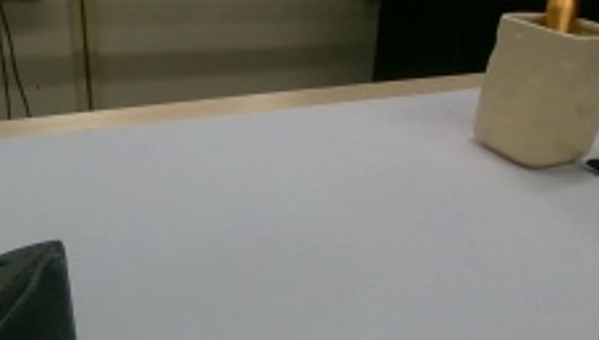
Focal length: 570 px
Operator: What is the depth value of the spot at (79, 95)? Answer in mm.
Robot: 1550 mm.
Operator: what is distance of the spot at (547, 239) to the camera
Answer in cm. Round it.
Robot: 37 cm.
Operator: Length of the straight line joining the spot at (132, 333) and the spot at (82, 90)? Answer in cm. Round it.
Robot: 142 cm.
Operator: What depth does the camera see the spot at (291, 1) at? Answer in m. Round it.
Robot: 1.81 m.
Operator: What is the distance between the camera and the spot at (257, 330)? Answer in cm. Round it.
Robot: 27 cm.
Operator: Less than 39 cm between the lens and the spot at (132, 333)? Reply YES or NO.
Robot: YES.
